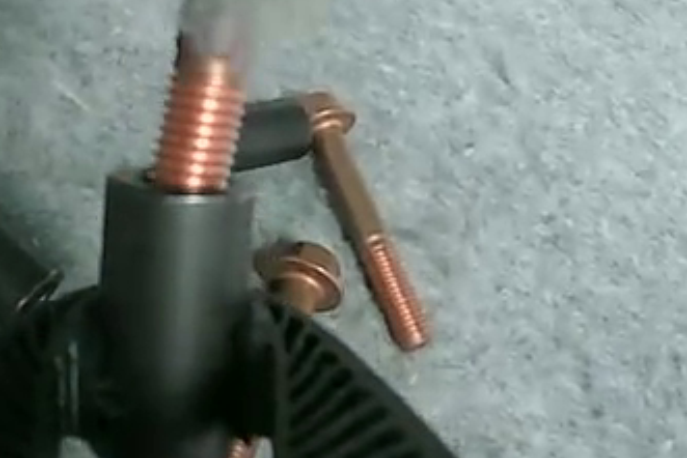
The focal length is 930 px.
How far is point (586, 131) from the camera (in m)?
0.326
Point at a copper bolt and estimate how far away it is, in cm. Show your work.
Pixel: (351, 202)
Edges: (317, 95), (411, 350)
Apparent size = √((411 - 317)² + (350 - 95)²) = 272 px
True size ≈ 7.4 cm
Depth = focal length · true size / apparent size = 930 · 7.4 / 272 = 25.3 cm
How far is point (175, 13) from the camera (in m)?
0.283
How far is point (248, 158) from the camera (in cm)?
24.3
